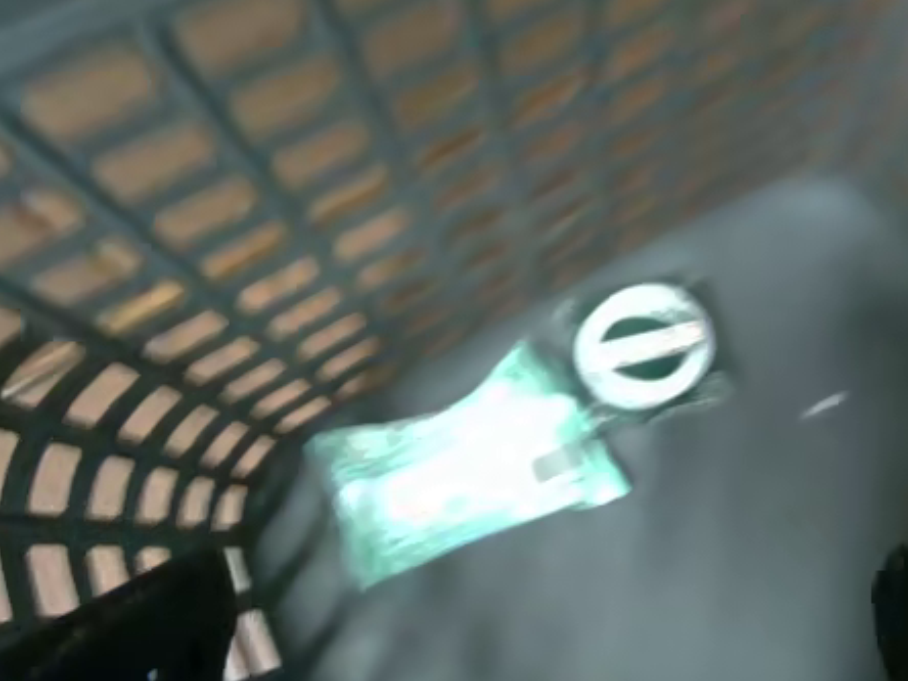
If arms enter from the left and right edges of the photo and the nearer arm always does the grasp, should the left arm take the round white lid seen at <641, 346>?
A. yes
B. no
B. no
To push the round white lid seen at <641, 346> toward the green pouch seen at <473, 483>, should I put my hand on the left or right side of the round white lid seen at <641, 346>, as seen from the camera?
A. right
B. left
A. right
